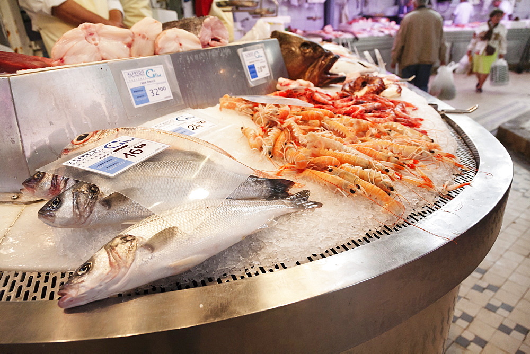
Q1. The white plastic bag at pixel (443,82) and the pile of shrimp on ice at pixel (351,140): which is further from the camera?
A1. the white plastic bag

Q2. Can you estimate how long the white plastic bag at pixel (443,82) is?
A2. 35.2 centimetres

